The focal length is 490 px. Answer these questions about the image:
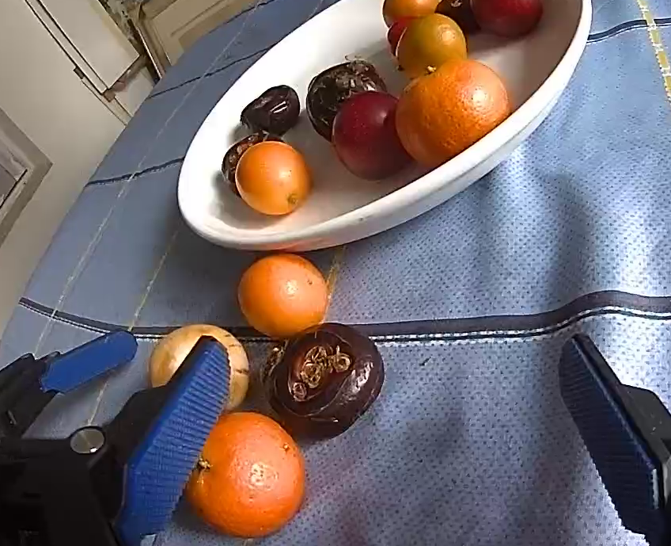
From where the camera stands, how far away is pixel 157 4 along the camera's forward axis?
130.4cm

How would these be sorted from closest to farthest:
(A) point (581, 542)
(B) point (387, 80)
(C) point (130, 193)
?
1. (A) point (581, 542)
2. (B) point (387, 80)
3. (C) point (130, 193)

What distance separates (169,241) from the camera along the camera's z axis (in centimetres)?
33.8

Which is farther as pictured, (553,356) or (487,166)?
(487,166)

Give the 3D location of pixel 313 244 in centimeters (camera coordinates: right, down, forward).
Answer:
(-0.9, -1.1, 19.3)

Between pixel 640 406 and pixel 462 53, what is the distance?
204mm

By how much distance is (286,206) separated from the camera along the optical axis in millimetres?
234

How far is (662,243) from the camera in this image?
5.35 inches

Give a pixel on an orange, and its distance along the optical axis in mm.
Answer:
(248, 476), 145 mm

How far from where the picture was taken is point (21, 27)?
3.608 ft

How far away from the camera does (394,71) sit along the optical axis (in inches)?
11.17

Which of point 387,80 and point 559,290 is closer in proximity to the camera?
point 559,290

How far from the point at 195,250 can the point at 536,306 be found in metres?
0.220

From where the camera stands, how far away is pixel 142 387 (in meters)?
0.256

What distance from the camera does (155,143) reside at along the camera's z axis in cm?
49.2

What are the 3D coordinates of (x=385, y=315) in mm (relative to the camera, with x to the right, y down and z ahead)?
(19, 17, 191)

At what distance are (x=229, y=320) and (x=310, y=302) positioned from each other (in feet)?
0.232

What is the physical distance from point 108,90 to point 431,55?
1461mm
